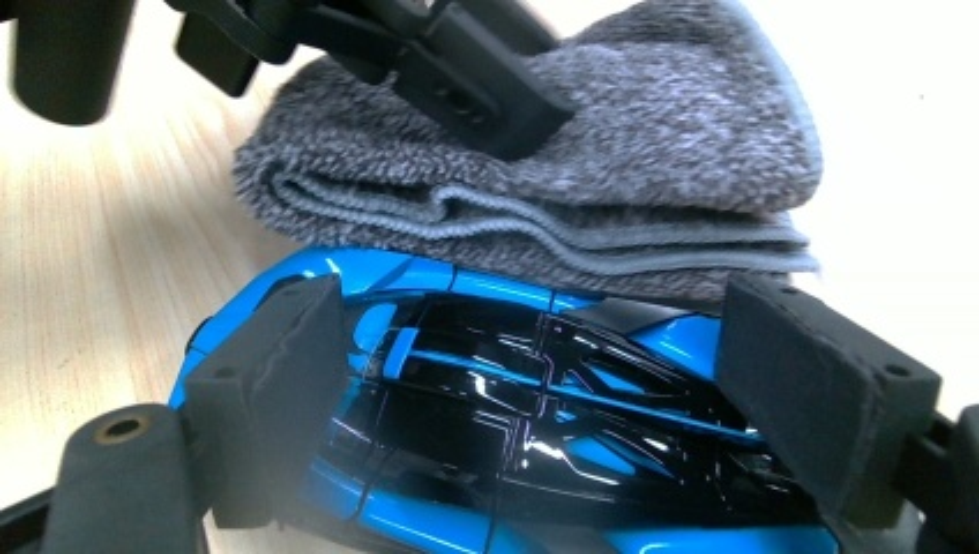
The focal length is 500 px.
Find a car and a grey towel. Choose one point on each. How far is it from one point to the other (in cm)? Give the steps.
Car: pixel (534, 430), depth: about 8.9 cm
Grey towel: pixel (638, 213), depth: about 11.9 cm
Offset across the image: about 5.0 cm
Depth offset = 11.9 - 8.9 = 3.0 cm
Distance = sqrt(offset across the image^2 + depth offset^2) = sqrt(5.0^2 + 3.0^2) = 5.8 cm
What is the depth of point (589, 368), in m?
0.097
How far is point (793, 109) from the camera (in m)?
0.115
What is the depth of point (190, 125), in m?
0.210
